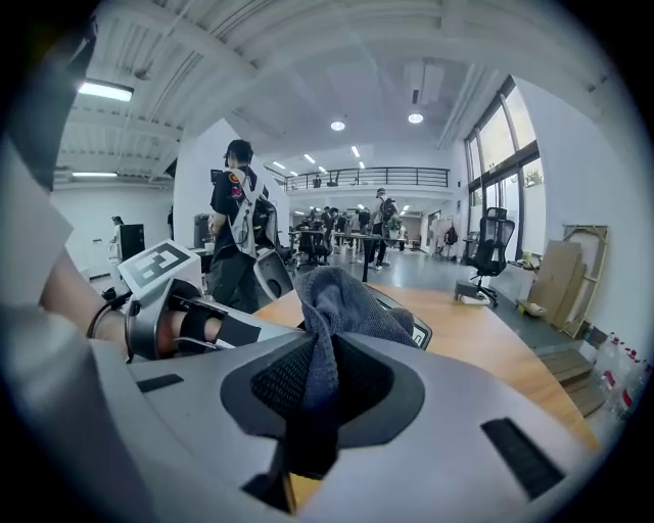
From where the picture was taken, point 460,215 is about 3.96 metres away.
The camera's distance to point 454,186 comes out to 4.24 metres.
In this image, the depth of point 419,299 is roughly 0.68 metres.
From the look of it, point 462,326 is 0.43 metres from the camera.
In camera coordinates, point 298,114 has a depth of 4.21 metres.
The camera is separated from point 445,163 by 4.52 metres.
